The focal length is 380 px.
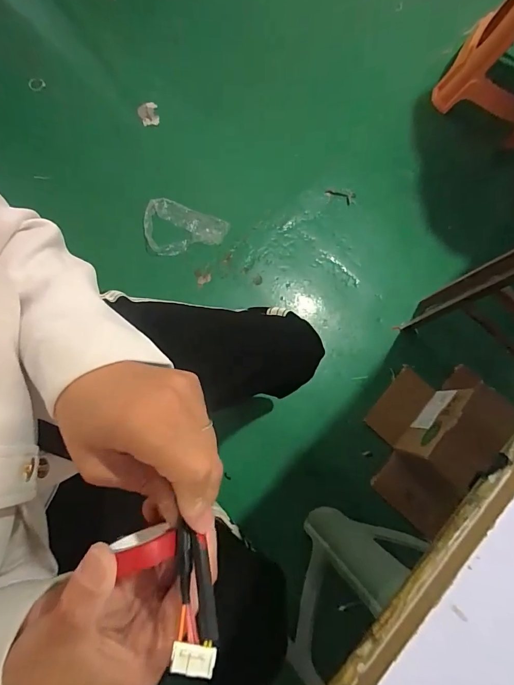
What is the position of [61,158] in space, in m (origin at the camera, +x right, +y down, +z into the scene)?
(-0.884, -0.837, 1.567)

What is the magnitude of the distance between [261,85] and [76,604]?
5.290 feet

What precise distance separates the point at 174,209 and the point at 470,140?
1.122m

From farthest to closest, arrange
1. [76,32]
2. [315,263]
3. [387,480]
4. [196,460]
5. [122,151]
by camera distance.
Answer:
[122,151]
[76,32]
[315,263]
[387,480]
[196,460]

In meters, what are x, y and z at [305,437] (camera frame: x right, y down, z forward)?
(0.123, 0.248, 1.058)

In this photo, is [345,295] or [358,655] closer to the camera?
[358,655]

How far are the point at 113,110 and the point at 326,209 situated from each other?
99.9 centimetres

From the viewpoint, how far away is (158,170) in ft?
5.459

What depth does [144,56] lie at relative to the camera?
1274 millimetres

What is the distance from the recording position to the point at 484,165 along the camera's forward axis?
58.32 inches

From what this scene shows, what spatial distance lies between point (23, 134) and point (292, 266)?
133.7cm

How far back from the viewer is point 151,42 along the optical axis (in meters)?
1.250

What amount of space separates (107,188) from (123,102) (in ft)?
1.374

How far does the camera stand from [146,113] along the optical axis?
3.801 feet

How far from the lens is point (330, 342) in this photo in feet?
3.667

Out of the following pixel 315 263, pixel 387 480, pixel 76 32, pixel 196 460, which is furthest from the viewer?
pixel 76 32

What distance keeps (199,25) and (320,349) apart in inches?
48.08

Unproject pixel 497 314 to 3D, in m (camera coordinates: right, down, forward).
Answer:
(0.519, -0.068, 0.880)

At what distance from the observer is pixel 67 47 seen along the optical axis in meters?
1.296

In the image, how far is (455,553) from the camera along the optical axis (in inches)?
11.16

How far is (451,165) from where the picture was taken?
4.939 feet

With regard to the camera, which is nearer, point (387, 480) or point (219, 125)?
point (387, 480)

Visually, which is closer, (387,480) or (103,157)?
(387,480)
